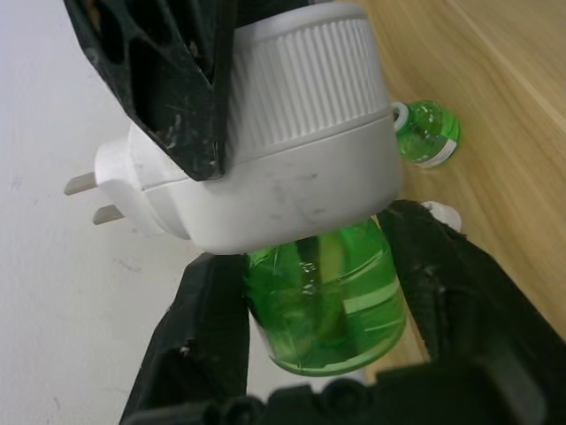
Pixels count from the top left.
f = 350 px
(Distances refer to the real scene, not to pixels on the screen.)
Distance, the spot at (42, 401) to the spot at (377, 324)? 7.0 in
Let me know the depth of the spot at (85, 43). 2.0 in
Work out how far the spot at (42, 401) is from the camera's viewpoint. 6.7 in
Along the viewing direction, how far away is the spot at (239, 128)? 2.3 in
